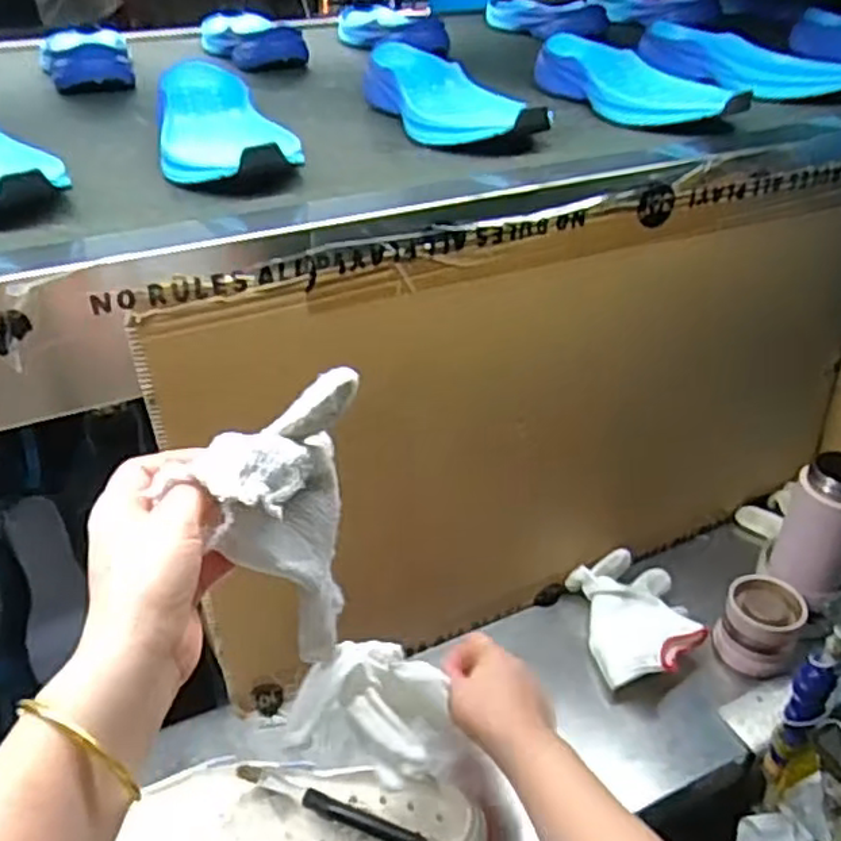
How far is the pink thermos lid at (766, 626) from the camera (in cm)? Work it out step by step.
Edges: (777, 579), (739, 674)
Real size ≈ 9.3 cm
Size in pixels = √((777 - 739)² + (674 - 579)²) = 102 px
Focal length ≈ 800 px
Distance from the camera = focal length × real size / size in pixels = 800 × 9.3 / 102 = 72.9 cm
